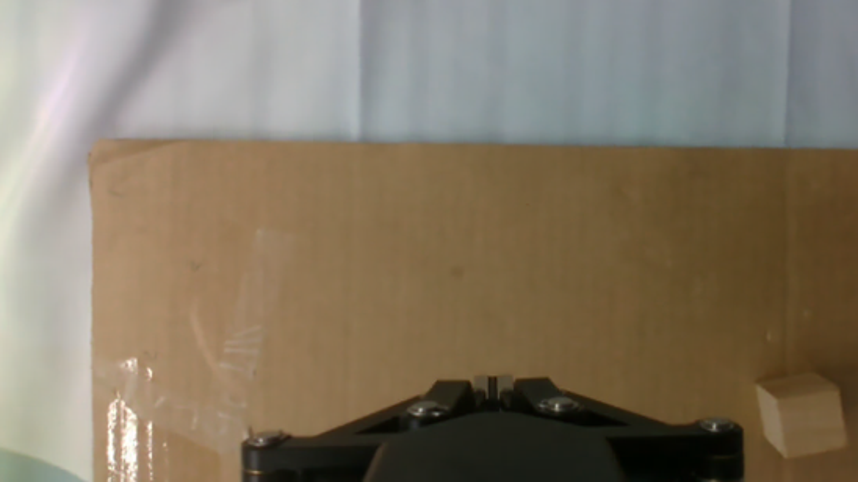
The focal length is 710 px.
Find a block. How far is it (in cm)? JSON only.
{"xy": [800, 413], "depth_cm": 33.8}
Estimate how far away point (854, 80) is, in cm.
35.8
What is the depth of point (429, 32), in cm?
35.6
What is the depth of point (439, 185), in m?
0.353
